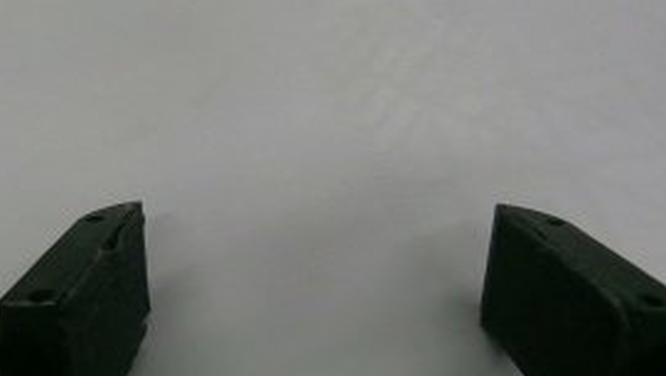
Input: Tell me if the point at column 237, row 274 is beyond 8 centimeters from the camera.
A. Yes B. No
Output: A
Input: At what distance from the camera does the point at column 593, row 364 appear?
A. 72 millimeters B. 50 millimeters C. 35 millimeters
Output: A
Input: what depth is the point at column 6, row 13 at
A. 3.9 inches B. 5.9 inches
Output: B
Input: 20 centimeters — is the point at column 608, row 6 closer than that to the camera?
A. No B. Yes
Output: B
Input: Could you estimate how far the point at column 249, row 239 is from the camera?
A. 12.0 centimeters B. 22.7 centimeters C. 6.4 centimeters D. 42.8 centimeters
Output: A
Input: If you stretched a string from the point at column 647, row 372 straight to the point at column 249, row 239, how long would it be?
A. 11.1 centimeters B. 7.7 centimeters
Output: B
